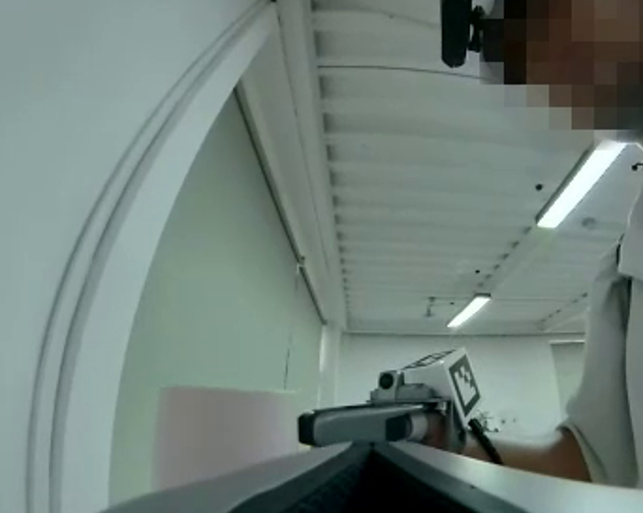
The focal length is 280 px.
[request] Distance from camera to point (x=510, y=286): does it exceed 760 centimeters? Return a boolean.
[reply] false
[request] Distance from camera to point (x=290, y=106): does it exceed 69 centimeters? Return a boolean.
[reply] true
[request] Distance from camera to point (x=320, y=241): does it exceed 500 centimeters? Return a boolean.
[reply] false
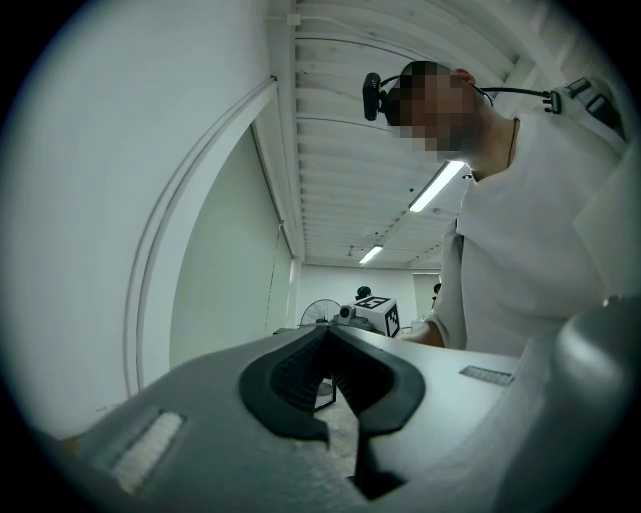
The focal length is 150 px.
[request] Distance from camera to point (x=358, y=170): does it exceed 300 centimeters? Return a boolean.
[reply] false
[request] Distance from camera to point (x=346, y=217): does it exceed 400 centimeters? Return a boolean.
[reply] false
[request] Distance from camera to point (x=284, y=126): does it exceed 80 centimeters? Return a boolean.
[reply] true
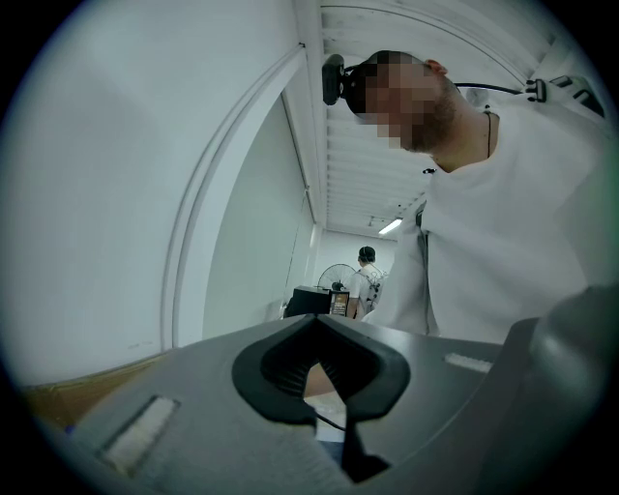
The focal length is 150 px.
[request] Distance from camera to point (x=266, y=281): does it exceed 300 centimeters? Return a boolean.
[reply] false
[request] Distance from camera to point (x=290, y=144): does it exceed 100 centimeters? Return a boolean.
[reply] true
[request] Distance from camera to point (x=194, y=297): does it exceed 70 centimeters? Return a boolean.
[reply] false
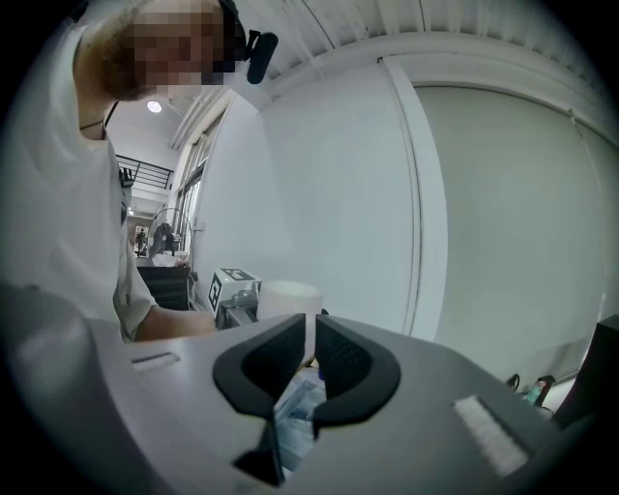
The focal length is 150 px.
[request] Distance from camera to point (x=436, y=167): does it exceed 20 centimeters? Return a boolean.
[reply] true
[request] Distance from camera to point (x=320, y=229): does it exceed 100 centimeters? Return a boolean.
[reply] false
[request] Distance from camera to point (x=271, y=311): does it exceed 40 centimeters? Return a boolean.
[reply] false
